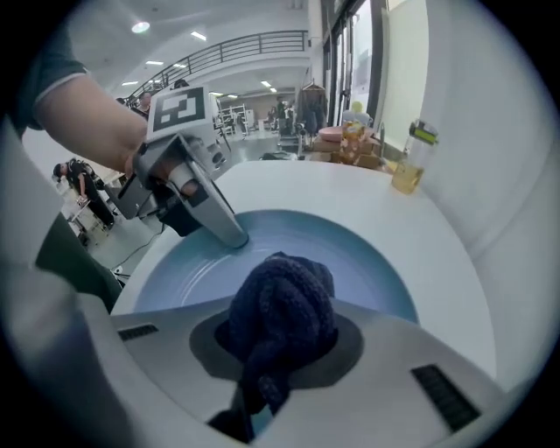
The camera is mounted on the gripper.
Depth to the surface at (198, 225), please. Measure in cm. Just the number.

15.7

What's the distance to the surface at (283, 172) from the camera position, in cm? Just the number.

33.2

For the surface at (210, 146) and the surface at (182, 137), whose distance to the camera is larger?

surface at (210, 146)

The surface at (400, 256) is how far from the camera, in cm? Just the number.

15.0

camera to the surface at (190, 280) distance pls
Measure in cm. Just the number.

13.2

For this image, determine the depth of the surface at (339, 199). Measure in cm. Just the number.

24.7

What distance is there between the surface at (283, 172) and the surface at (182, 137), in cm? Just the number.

26.9

